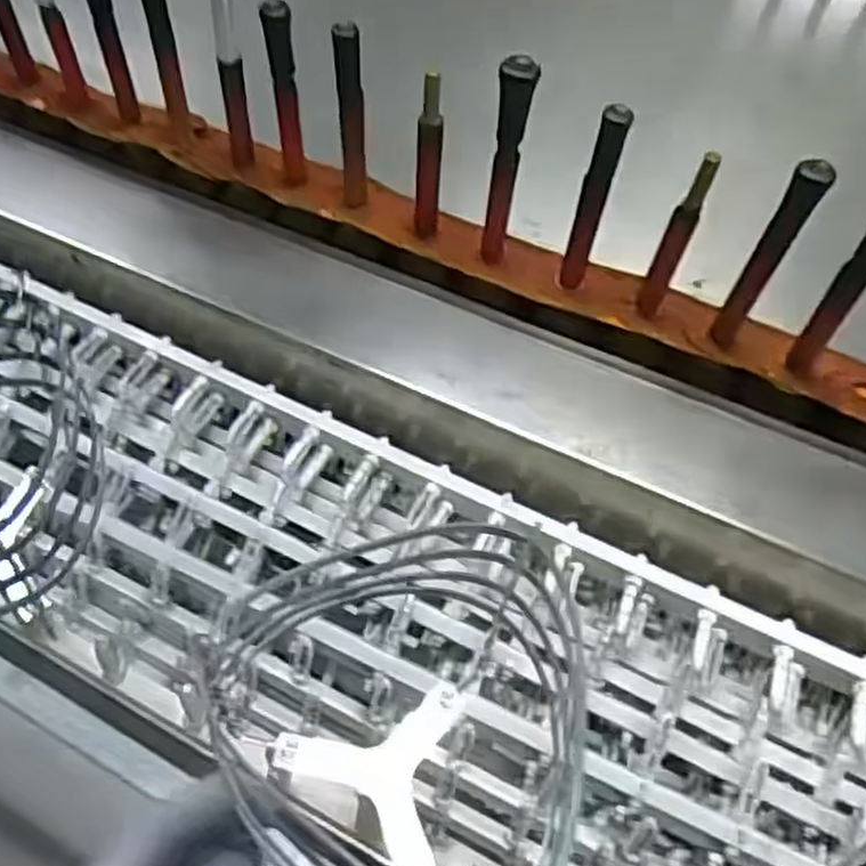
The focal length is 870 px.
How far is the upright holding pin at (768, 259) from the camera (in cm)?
50.7
